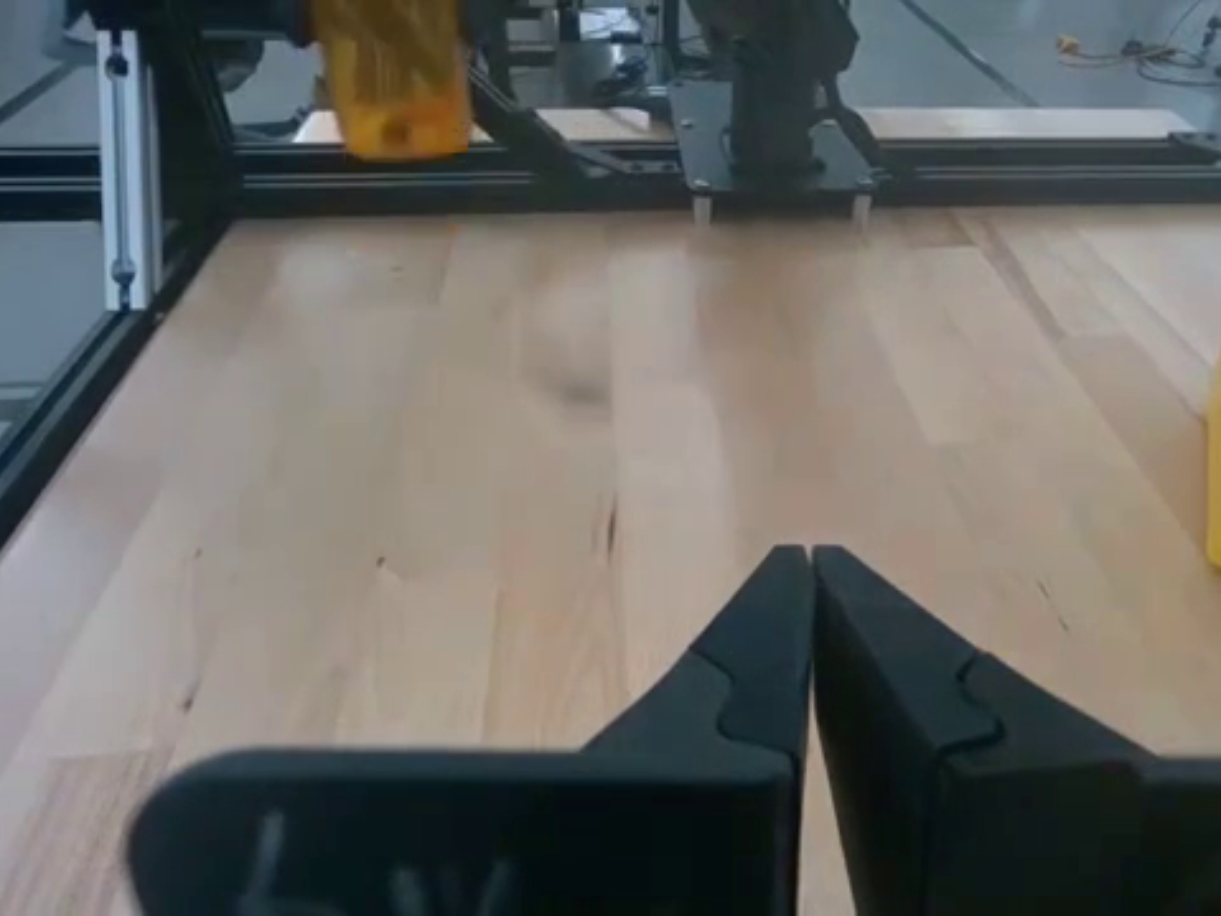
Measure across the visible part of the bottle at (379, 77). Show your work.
True size ≈ 3.9 cm
Edges: (328, 84), (464, 67)
Apparent size = √((464 - 328)² + (84 - 67)²) = 137 px
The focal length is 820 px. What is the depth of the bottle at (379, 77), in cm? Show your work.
Distance from the camera = focal length · true size / apparent size = 820 · 3.9 / 137 = 23.3 cm
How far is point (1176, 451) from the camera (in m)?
0.381
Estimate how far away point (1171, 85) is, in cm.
364.2
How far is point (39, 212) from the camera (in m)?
0.482
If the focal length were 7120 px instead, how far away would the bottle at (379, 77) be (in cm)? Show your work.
Distance from the camera = focal length · true size / apparent size = 7120 · 3.9 / 137 = 202.7 cm
